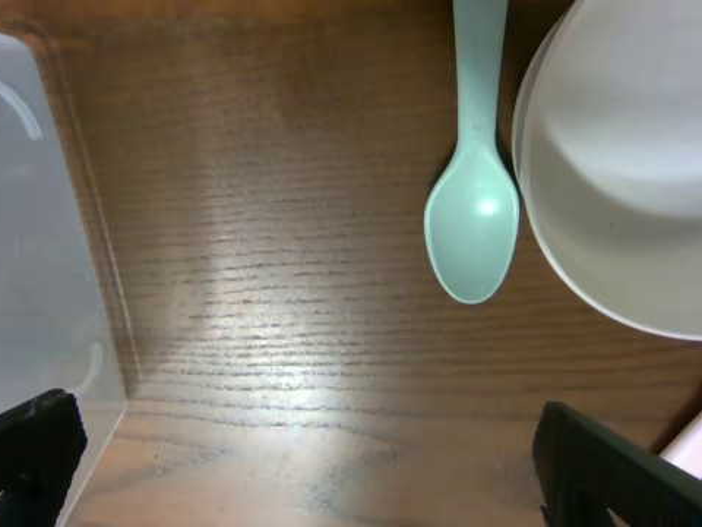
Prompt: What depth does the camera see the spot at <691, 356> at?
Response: ~207mm

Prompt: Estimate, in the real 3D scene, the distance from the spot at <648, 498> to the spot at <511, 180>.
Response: ~120mm

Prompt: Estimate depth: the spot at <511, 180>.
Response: ~170mm

